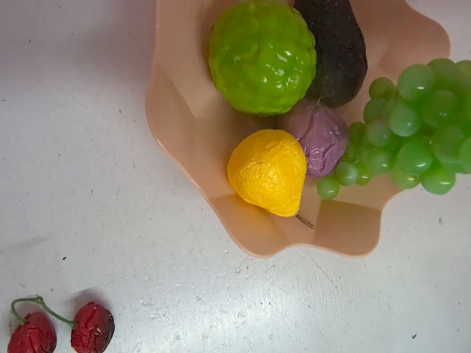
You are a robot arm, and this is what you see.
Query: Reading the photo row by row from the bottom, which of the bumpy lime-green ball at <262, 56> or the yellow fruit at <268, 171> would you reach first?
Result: the yellow fruit
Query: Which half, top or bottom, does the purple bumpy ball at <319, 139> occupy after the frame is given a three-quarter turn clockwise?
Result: top
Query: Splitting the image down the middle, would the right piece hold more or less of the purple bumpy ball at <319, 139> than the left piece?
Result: more
